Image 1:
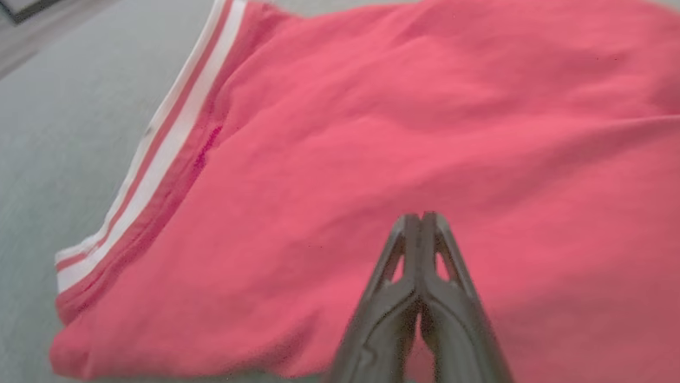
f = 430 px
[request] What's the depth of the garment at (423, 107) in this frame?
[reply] 15.1 centimeters
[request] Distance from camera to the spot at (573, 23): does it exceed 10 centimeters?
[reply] yes
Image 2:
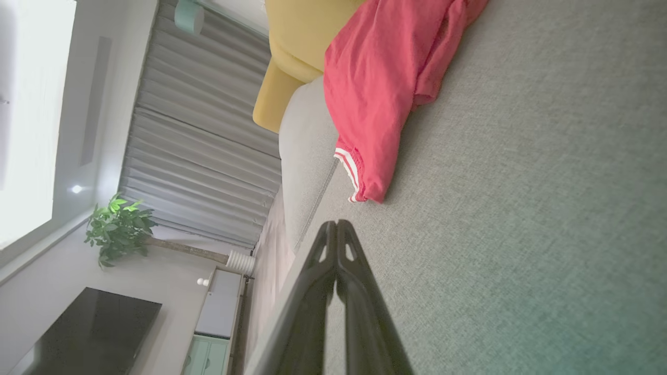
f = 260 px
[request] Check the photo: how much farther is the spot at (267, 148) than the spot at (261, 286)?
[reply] 102.6 centimeters
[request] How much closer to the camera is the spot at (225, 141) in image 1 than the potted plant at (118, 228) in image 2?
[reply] 262.4 centimeters
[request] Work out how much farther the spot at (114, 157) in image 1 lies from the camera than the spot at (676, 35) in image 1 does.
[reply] 15.9 centimeters
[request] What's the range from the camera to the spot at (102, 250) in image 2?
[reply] 274.8 centimeters
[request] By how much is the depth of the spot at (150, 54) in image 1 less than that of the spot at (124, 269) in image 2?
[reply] 242.7 centimeters
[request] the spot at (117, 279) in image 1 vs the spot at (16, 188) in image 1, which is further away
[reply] the spot at (16, 188) in image 1
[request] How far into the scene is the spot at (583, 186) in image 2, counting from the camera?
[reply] 10.8 centimeters
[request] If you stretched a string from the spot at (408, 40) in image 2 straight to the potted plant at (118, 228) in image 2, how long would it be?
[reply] 361.3 centimeters
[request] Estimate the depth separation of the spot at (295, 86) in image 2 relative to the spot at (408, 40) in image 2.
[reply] 233.3 centimeters
